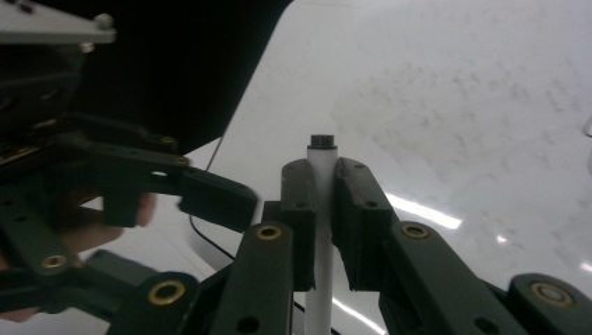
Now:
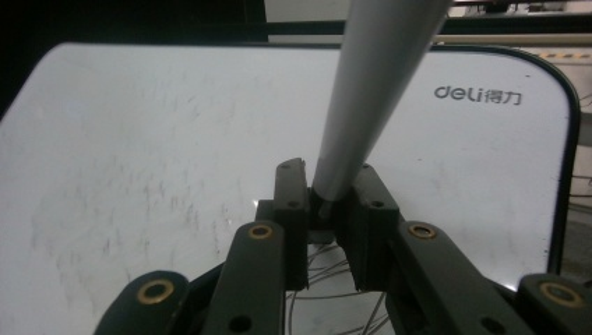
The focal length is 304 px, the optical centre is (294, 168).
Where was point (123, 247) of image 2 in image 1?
[445, 120]
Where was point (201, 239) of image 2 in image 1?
[536, 104]
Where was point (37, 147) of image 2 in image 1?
[312, 68]
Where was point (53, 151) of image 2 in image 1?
[333, 68]
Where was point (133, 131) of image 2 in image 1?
[423, 43]
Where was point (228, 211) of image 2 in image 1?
[562, 82]
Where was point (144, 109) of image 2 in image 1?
[430, 26]
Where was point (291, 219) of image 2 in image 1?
on the gripper
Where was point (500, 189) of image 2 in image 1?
out of view
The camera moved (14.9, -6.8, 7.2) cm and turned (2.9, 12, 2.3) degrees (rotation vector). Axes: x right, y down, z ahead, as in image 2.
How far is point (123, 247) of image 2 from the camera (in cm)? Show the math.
Same point in image 1: (445, 120)
Lens distortion: small
With the camera's turn undone = (445, 120) rotated by (-2.9, -12, -2.3) degrees = (370, 134)
Shift in x = 370 - 123 = 247 px
Pixels from centre = 370 - 294 = 76 px
Depth = (focal length · move right - pixels from centre · move ahead) / shift = (304 · 14.9 - 76 · 7.2) / 247 = (4529.6 - 547.2) / 247 = 3982.4 / 247 = 16.1 cm
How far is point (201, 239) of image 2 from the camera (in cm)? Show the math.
Same point in image 1: (536, 104)
Lens distortion: small
With the camera's turn undone = (536, 104) rotated by (-2.9, -12, -2.3) degrees = (442, 120)
Shift in x = 442 - 201 = 241 px
Pixels from centre = 442 - 294 = 148 px
Depth = (focal length · move right - pixels from centre · move ahead) / shift = (304 · 14.9 - 148 · 7.2) / 241 = (4529.6 - 1065.6) / 241 = 3464 / 241 = 14.4 cm
